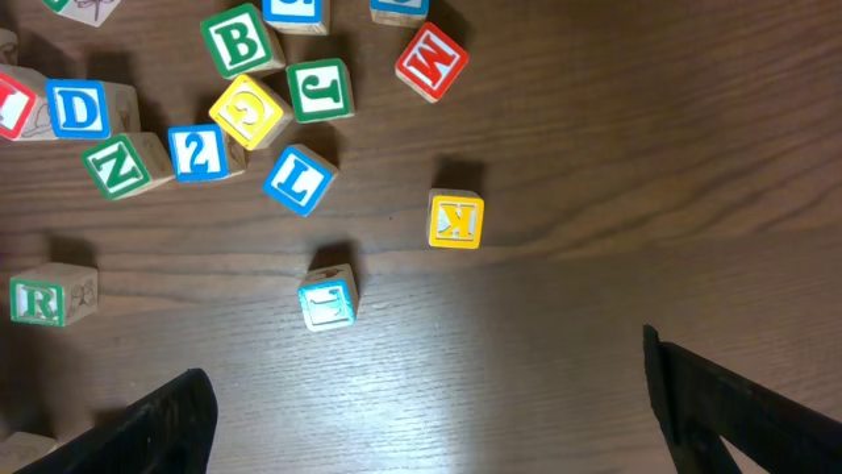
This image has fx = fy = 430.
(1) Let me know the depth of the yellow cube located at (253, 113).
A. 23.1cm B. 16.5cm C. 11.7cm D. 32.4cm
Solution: A
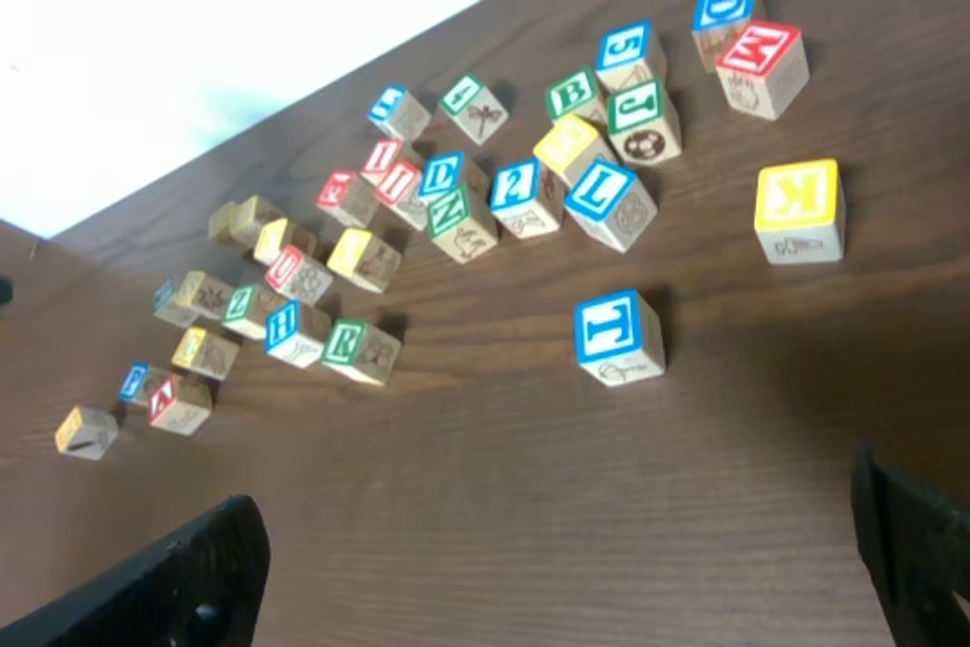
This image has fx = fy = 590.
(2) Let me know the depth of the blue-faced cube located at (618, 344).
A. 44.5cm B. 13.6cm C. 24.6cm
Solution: C
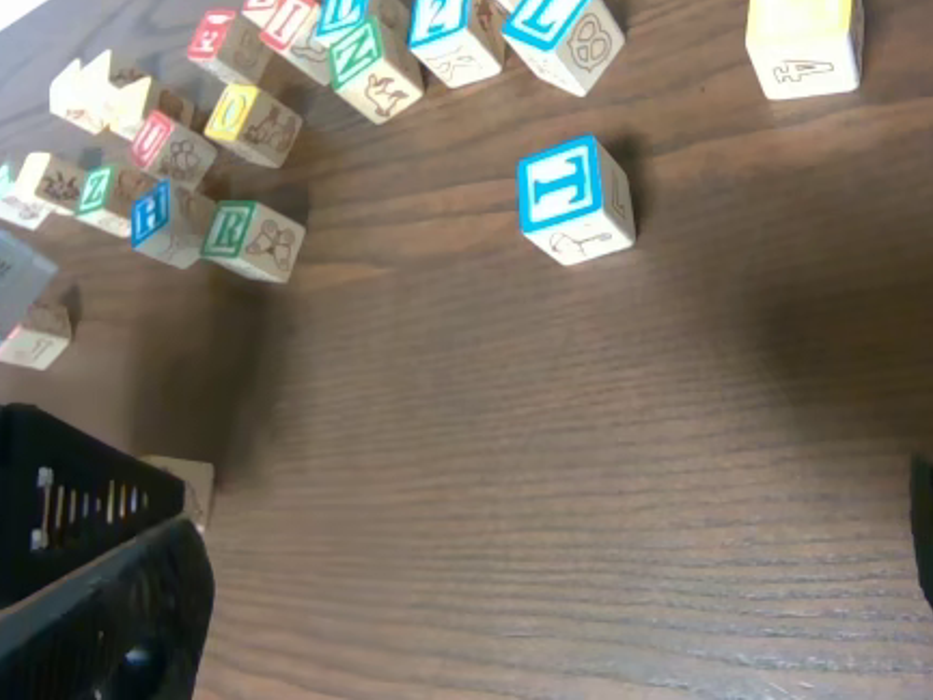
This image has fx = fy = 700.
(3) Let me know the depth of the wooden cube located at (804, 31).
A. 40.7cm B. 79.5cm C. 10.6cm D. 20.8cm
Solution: D
